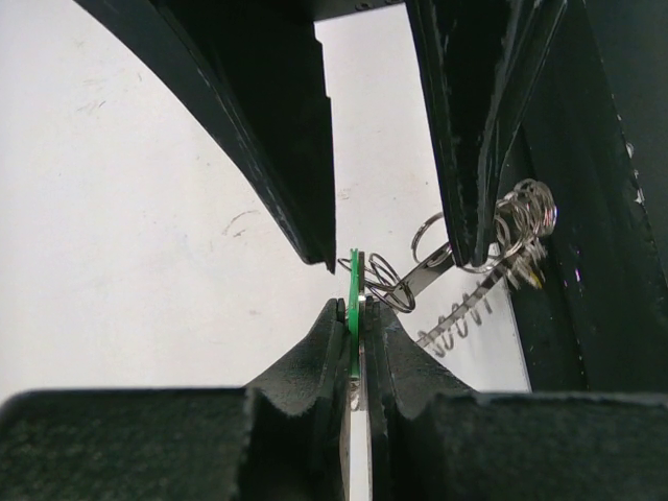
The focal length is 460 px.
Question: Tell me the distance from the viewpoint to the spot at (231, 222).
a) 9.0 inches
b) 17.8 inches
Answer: b) 17.8 inches

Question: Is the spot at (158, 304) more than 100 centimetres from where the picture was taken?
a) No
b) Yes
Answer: a) No

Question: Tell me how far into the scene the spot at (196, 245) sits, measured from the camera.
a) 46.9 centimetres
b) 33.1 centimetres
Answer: a) 46.9 centimetres

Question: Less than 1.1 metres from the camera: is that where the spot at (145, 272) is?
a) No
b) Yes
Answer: b) Yes

